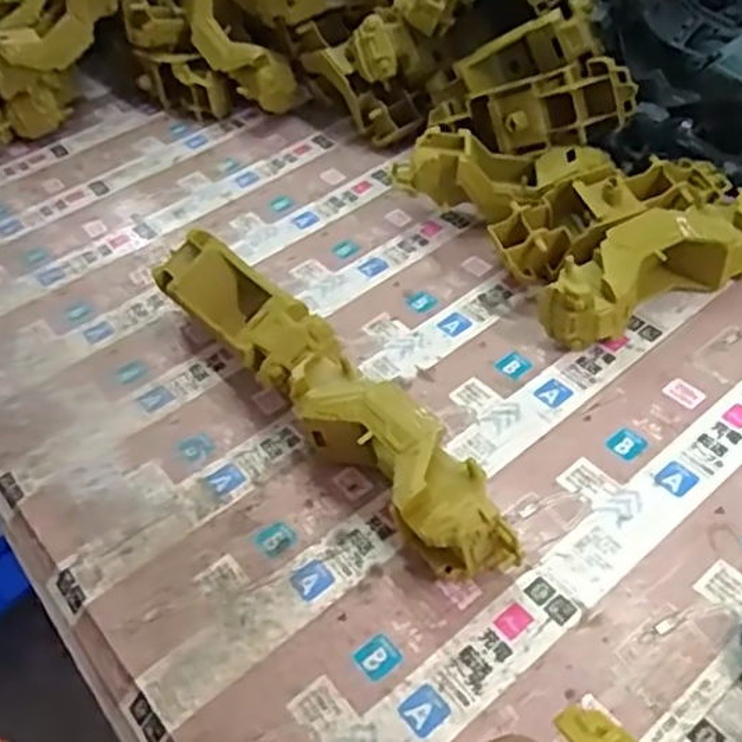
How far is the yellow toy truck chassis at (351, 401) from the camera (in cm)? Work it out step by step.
Edge pixels: (187, 234), (510, 567)
True size ≈ 28.7 cm
Size in pixels = sqrt((510 - 187)^2 + (567 - 234)^2) = 464 px
Focal length ≈ 800 px
Distance from the camera = focal length * true size / size in pixels = 800 * 28.7 / 464 = 49.5 cm
